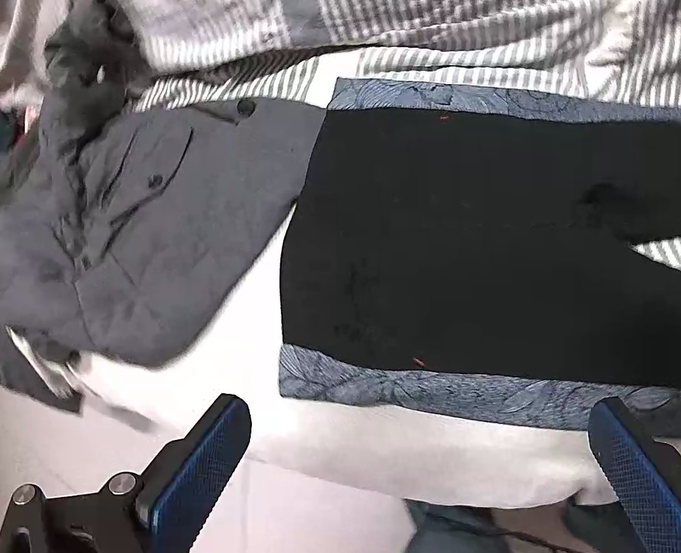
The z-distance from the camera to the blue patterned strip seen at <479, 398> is 32.9 cm.
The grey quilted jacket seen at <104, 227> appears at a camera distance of 47.9 cm.
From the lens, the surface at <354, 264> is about 37.7 cm away.
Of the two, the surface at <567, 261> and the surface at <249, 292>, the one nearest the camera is the surface at <567, 261>.
